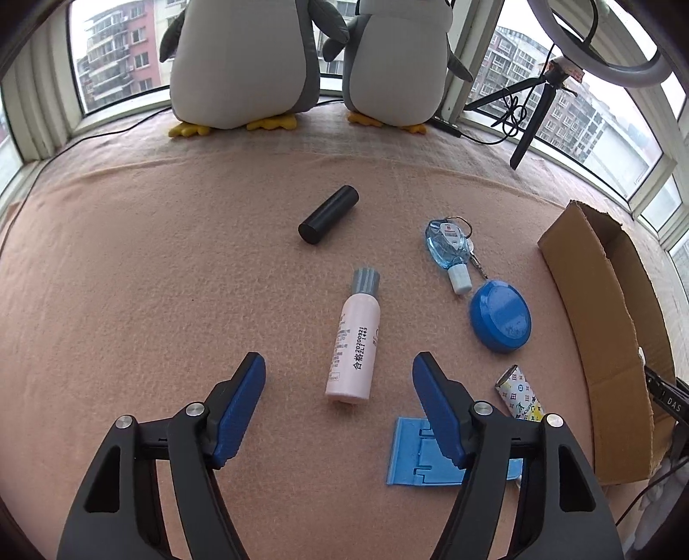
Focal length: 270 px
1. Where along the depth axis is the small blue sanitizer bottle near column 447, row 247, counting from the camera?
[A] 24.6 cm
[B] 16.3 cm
[B]
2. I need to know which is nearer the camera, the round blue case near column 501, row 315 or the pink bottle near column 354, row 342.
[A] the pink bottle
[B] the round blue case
[A]
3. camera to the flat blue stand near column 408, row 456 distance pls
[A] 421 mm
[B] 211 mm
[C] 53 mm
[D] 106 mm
[D]
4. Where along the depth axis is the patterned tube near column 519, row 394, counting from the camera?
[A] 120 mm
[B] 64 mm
[A]
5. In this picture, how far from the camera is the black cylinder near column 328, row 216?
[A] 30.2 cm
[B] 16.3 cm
[B]
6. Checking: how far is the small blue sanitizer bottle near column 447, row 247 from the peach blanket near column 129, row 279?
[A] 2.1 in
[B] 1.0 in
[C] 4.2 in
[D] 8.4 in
[D]
